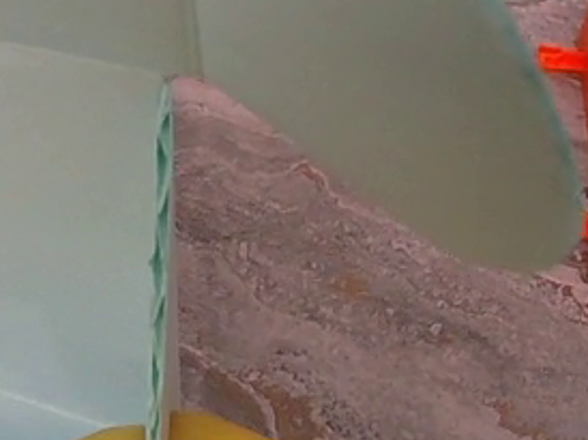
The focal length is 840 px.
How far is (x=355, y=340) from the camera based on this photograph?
222 mm

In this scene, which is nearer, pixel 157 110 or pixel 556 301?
pixel 157 110

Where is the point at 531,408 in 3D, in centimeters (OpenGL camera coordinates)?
(5.5, -4.4, -21.4)

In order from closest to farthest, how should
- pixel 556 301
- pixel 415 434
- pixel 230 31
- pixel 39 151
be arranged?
pixel 230 31 → pixel 39 151 → pixel 415 434 → pixel 556 301

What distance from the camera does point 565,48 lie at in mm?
278

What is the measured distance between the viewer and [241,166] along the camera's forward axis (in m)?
0.252

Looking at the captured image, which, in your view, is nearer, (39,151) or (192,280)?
(39,151)

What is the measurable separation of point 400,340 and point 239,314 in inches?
1.61

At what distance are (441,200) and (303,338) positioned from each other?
0.145 metres

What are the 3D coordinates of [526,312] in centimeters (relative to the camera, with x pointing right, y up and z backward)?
(5.8, -2.3, -23.0)

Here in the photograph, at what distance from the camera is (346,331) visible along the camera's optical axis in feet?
0.730

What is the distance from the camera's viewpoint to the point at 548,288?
23.4 centimetres

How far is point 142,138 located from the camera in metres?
0.085

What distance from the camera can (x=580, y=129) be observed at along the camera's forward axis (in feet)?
0.879

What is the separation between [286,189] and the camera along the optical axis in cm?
24.8

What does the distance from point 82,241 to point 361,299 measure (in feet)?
0.433

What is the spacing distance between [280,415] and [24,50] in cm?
14.7

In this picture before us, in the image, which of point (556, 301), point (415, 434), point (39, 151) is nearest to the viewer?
point (39, 151)

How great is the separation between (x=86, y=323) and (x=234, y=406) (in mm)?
92

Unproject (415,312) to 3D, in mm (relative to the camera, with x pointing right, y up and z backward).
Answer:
(30, -23, -227)

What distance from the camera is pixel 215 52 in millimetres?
71

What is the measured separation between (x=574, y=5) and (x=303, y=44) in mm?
260
